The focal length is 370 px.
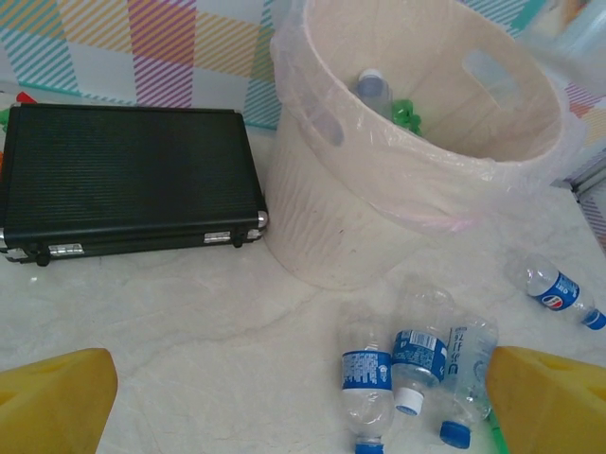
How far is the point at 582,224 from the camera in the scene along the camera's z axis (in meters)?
0.754

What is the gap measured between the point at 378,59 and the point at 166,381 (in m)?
0.463

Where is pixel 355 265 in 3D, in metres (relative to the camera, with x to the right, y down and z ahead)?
(0.069, 0.044, 0.443)

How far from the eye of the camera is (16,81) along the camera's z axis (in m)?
0.575

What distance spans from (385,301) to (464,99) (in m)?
0.287

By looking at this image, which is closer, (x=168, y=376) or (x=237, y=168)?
(x=168, y=376)

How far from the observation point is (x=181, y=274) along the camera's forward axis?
1.556 ft

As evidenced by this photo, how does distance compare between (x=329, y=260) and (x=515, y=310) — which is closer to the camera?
(x=329, y=260)

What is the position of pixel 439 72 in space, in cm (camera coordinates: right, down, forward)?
(17.8, -19.6, 46.3)

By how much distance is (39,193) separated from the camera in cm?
41.1

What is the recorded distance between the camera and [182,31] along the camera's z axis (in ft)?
1.708

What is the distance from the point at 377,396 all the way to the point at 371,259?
5.94 inches

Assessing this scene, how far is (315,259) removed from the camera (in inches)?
17.93

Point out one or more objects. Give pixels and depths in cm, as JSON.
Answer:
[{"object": "bin", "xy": [330, 207], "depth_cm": 36.6}, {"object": "case", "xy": [123, 180], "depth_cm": 44.9}]

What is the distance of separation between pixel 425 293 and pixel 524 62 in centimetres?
32.5

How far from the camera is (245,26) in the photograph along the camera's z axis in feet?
1.706

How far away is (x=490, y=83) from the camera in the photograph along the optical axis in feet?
1.399

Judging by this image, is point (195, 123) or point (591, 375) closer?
point (591, 375)
